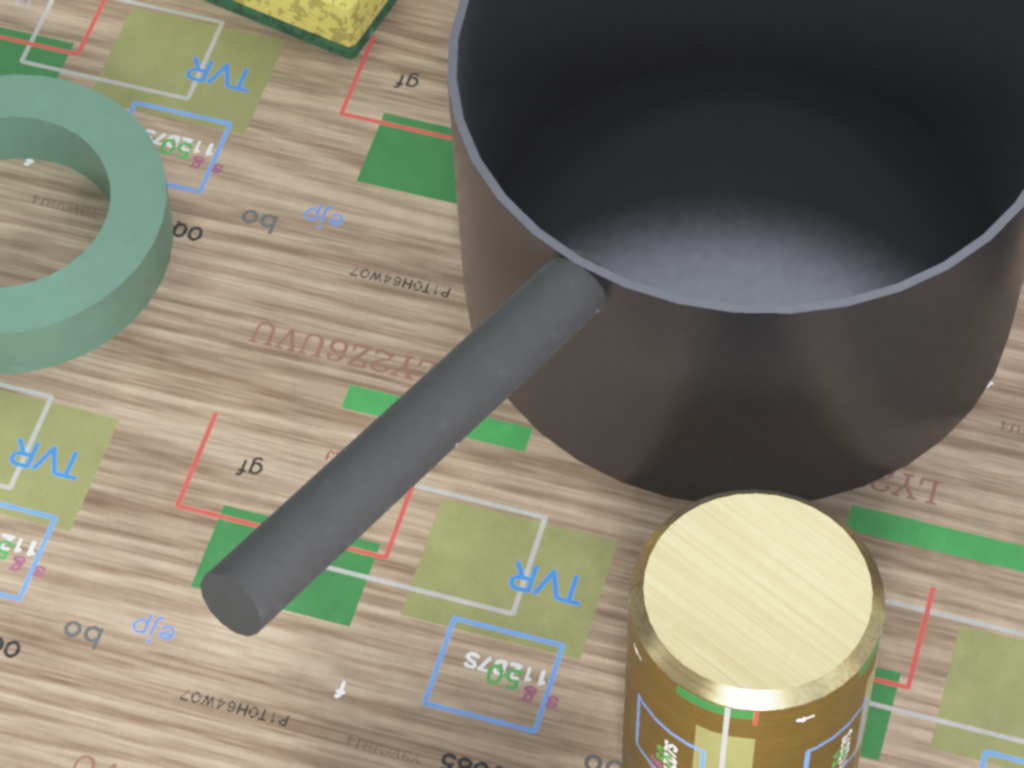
Question: Which one is closer to the lens, the can at (x=751, y=637) or the surface at (x=378, y=304), in this image?
[1] the can at (x=751, y=637)
[2] the surface at (x=378, y=304)
Answer: [1] the can at (x=751, y=637)

Question: How far is the pot at (x=710, y=208) located from the can at (x=751, y=637)?
[1] 13 centimetres
[2] 26 centimetres
Answer: [2] 26 centimetres

Question: Which is further into the scene, the surface at (x=747, y=406) or the surface at (x=290, y=60)?
[1] the surface at (x=290, y=60)
[2] the surface at (x=747, y=406)
Answer: [1] the surface at (x=290, y=60)

Question: Measure the straight-line distance from the surface at (x=583, y=243) to the surface at (x=290, y=60).
[1] 7 centimetres
[2] 14 centimetres
Answer: [2] 14 centimetres

Question: From this vantage point, how far off is the pot at (x=710, y=208)?
[1] 155 centimetres
[2] 217 centimetres
[3] 111 centimetres
[4] 79 centimetres
Answer: [3] 111 centimetres

Question: Please estimate how far the surface at (x=747, y=406) lies from the surface at (x=92, y=622).
[1] 16 centimetres
[2] 23 centimetres
Answer: [2] 23 centimetres

Question: Estimate how far from the lens the surface at (x=583, y=243) is.
[1] 214 centimetres
[2] 110 centimetres
Answer: [2] 110 centimetres

